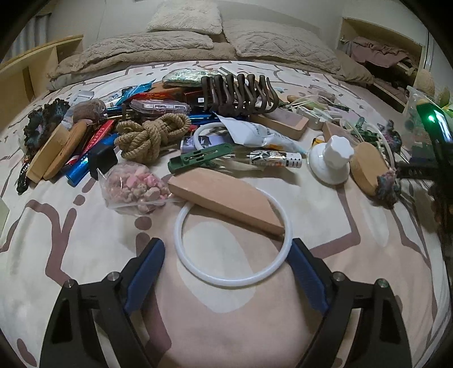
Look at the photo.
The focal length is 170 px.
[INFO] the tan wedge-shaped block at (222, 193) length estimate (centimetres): 8
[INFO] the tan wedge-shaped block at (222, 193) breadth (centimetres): 3
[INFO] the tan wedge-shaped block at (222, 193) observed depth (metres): 0.12
